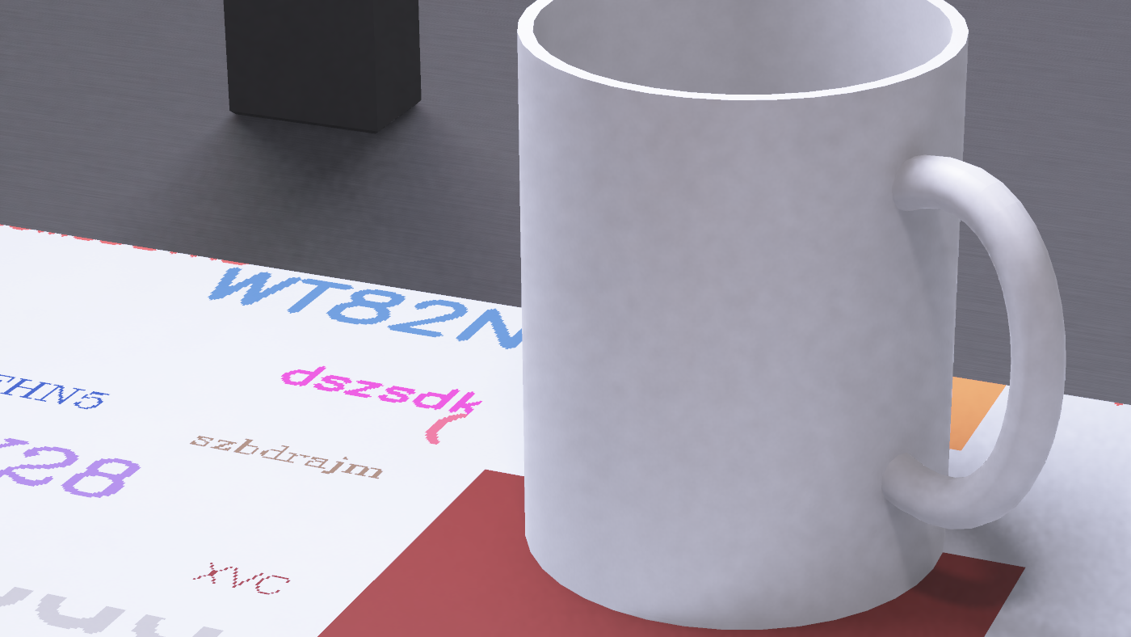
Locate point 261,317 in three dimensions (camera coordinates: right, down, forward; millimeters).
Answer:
(-74, 0, 736)

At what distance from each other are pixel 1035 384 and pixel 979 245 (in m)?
1.869

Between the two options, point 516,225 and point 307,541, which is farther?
point 516,225

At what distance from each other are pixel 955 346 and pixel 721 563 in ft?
5.446

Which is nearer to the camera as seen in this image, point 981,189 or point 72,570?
point 981,189

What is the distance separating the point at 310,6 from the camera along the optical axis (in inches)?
103.52

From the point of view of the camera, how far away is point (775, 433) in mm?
576

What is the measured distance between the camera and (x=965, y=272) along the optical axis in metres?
2.357

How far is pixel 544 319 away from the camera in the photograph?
59.2 cm

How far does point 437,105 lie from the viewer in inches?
107.21

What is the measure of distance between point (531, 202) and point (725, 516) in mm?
71

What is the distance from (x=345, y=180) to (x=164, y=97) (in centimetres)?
28.0

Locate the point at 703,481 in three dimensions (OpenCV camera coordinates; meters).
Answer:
(0.026, 0.031, 0.581)

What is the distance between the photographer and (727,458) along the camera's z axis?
0.578 m

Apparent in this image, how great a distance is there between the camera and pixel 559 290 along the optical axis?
1.918 ft

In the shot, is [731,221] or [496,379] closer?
[731,221]

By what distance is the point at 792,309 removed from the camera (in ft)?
1.859
